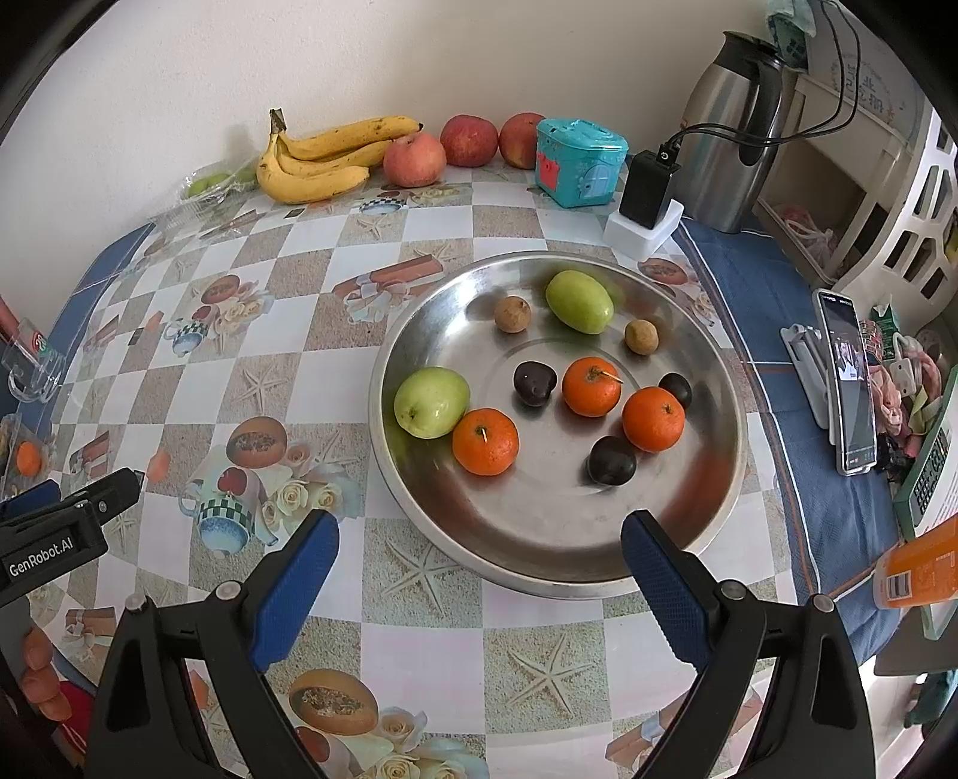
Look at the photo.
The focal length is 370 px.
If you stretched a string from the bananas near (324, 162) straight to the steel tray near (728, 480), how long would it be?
approx 21.2 inches
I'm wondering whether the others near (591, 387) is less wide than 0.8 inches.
no
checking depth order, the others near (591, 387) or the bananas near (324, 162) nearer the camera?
The others is the nearer one.
